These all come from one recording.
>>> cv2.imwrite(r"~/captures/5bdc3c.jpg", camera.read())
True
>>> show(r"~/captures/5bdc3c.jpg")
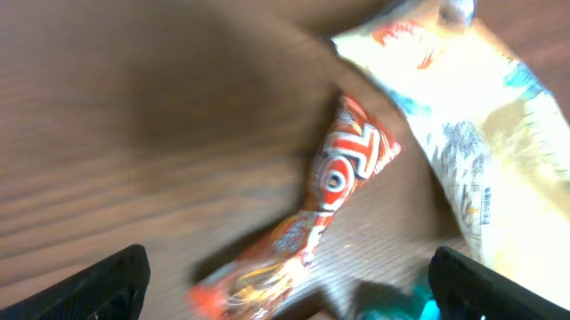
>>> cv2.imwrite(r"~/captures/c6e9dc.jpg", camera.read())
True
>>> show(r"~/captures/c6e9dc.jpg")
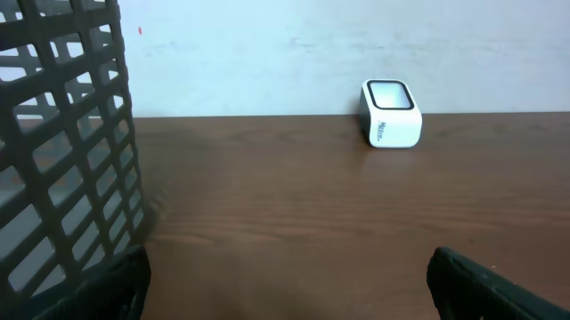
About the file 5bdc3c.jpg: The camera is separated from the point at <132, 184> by 7.0in.
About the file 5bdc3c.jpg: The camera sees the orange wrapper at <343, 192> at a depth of 6.8in.
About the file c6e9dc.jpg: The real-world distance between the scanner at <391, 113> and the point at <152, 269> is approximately 16.2in.
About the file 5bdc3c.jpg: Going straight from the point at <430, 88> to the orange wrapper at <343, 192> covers 2.9in.
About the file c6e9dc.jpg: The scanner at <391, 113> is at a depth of 19.0in.
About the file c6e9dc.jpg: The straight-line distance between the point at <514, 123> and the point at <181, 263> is 27.3in.
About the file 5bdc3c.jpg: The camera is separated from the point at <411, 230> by 8.1in.
